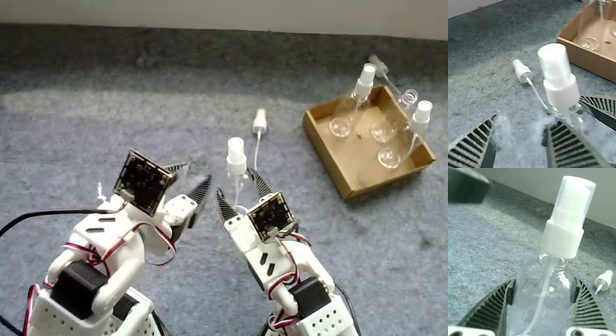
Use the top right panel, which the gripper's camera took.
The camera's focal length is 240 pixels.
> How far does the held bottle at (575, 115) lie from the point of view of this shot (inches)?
7.1 inches
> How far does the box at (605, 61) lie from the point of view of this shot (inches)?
14.0 inches
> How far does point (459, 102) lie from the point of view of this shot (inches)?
13.8 inches
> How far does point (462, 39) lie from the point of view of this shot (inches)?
17.5 inches
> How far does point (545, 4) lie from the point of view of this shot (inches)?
20.3 inches
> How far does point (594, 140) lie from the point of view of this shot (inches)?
12.3 inches
